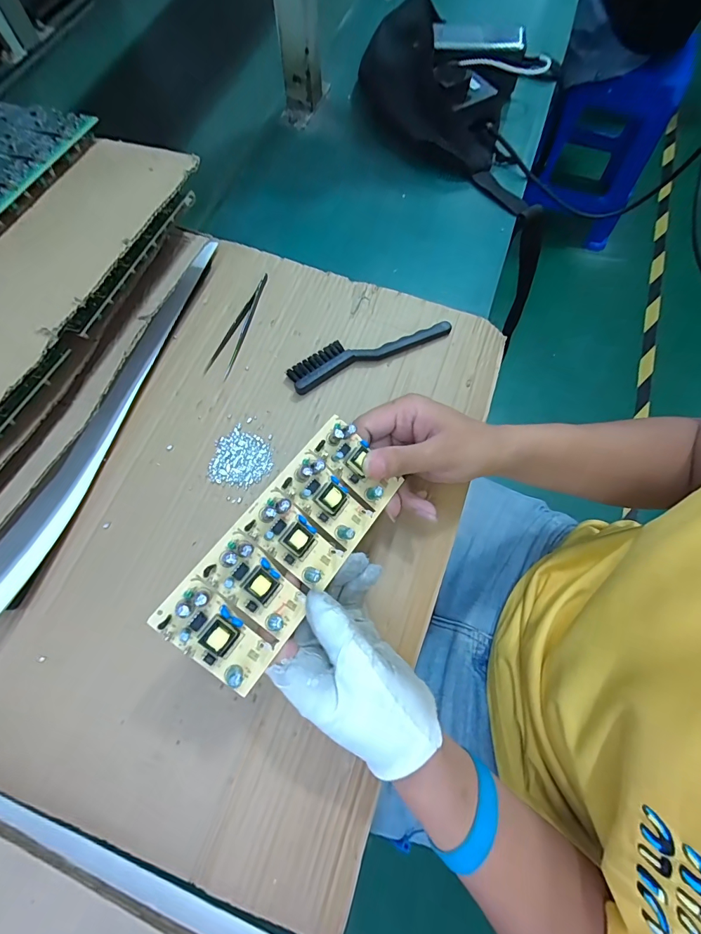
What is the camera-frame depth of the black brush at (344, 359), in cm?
39.3
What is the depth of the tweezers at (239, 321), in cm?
39.8
